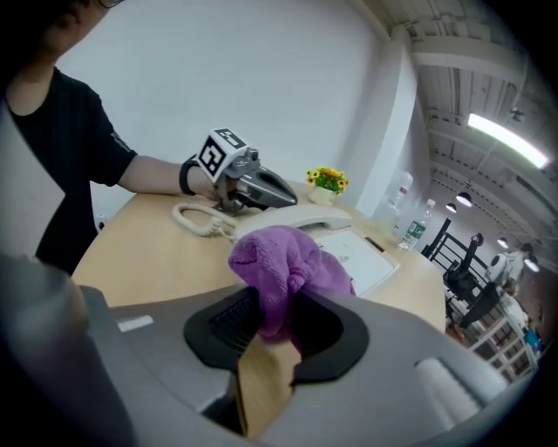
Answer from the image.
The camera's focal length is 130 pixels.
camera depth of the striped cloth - not visible
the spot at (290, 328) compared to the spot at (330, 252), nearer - the spot at (290, 328)
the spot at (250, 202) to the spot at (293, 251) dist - 0.208 meters
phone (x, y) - (357, 254)
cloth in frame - yes
